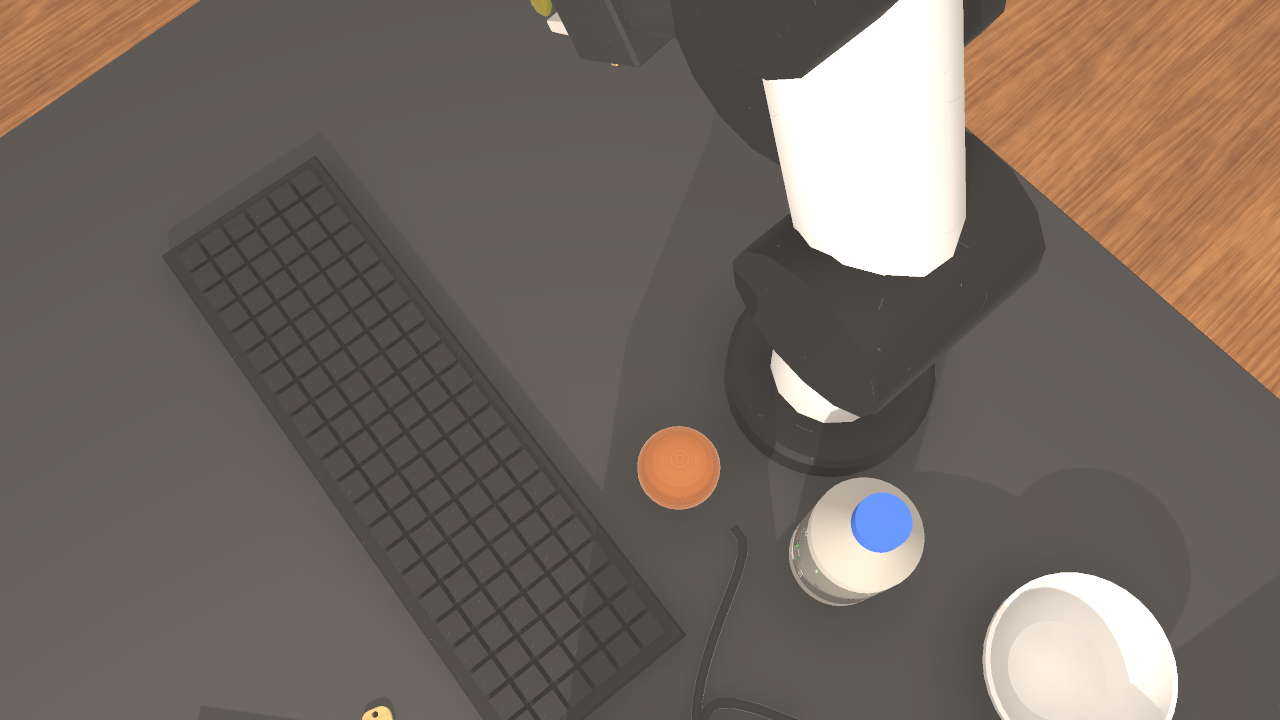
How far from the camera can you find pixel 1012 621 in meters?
0.65

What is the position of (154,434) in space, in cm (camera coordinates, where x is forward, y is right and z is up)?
(70.3, -33.2, -5.1)

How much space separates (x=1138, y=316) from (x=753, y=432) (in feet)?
0.96

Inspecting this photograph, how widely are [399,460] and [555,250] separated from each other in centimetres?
18.7

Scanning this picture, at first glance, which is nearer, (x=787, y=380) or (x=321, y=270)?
(x=787, y=380)

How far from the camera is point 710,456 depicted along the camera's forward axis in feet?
2.13

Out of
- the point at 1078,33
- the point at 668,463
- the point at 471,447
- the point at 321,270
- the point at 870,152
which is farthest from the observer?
the point at 1078,33

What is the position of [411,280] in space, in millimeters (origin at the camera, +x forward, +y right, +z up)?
(723, -161, 56)

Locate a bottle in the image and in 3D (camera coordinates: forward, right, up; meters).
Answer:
(856, 542), at (0.553, 0.117, -0.098)

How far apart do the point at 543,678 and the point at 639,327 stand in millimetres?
244

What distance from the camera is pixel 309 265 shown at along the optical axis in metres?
0.72

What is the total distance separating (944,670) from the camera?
0.65m

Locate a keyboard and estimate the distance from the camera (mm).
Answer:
(422, 455), 682 mm

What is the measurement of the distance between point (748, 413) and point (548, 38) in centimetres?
34.5

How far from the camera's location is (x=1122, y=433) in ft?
2.29

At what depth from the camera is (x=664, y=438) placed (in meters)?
0.65

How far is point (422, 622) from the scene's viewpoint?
64.8 cm

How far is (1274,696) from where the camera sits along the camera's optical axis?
2.109ft

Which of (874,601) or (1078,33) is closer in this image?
(874,601)
